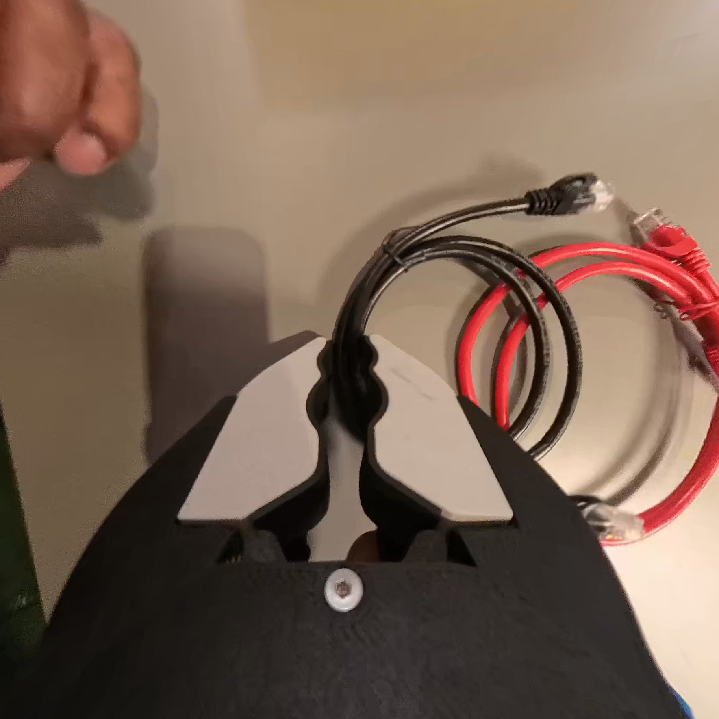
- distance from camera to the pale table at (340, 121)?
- 153 millimetres
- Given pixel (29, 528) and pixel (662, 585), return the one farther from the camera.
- pixel (662, 585)
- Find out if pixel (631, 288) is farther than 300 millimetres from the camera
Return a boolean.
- false
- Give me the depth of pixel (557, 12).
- 180 millimetres
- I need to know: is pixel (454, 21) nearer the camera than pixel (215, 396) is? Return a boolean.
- false
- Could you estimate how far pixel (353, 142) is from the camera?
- 154 millimetres
